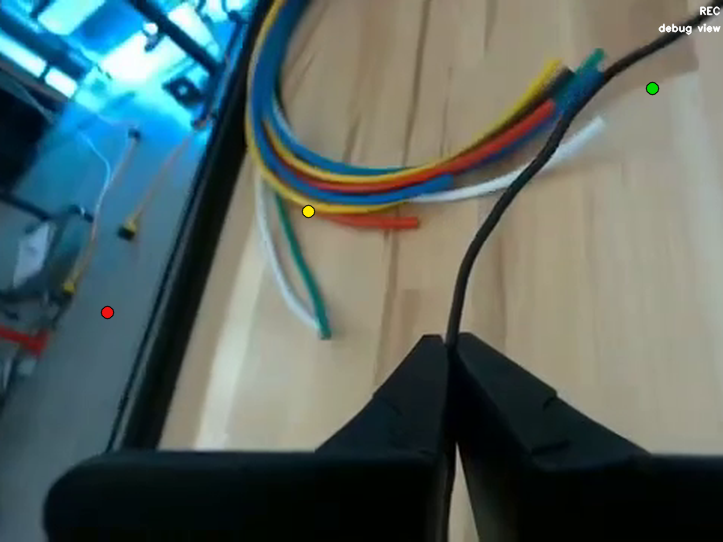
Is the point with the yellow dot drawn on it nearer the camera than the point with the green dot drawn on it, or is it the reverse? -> the point with the green dot drawn on it
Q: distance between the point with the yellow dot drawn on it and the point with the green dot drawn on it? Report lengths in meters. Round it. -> Roughly 0.2 metres.
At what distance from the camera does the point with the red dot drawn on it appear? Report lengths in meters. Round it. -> Roughly 2.3 metres.
